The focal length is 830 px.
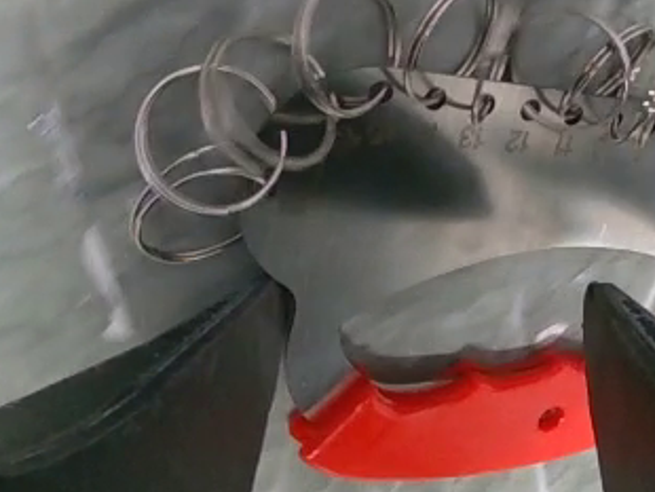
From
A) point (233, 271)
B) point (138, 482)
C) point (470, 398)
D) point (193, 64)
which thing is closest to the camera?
point (138, 482)

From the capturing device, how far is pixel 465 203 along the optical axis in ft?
0.52

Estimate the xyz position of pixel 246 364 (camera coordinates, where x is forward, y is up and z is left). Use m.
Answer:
(0.132, -0.018, 0.012)

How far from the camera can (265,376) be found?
14.5 centimetres

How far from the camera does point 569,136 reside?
157 mm

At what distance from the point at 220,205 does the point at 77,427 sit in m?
0.07

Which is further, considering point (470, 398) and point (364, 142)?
point (470, 398)

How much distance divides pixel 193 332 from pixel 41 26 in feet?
0.16

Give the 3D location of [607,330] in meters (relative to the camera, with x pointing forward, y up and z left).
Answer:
(0.118, -0.013, -0.041)

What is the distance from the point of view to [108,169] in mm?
136

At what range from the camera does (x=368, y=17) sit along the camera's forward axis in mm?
135

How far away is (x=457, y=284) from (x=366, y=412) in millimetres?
32

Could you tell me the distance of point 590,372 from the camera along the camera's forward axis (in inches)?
5.29

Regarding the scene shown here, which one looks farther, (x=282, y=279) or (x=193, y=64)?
(x=282, y=279)

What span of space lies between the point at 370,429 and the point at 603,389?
0.06 m

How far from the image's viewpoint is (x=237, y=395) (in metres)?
0.13

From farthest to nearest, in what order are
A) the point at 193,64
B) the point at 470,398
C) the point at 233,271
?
1. the point at 470,398
2. the point at 233,271
3. the point at 193,64

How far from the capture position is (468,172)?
15.4 cm

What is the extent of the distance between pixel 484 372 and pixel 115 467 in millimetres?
110

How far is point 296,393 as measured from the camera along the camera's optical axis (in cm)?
17.0

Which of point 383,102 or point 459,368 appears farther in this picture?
point 459,368

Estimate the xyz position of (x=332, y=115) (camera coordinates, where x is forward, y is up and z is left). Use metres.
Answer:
(0.140, 0.022, -0.001)

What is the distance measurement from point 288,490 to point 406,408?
33 mm
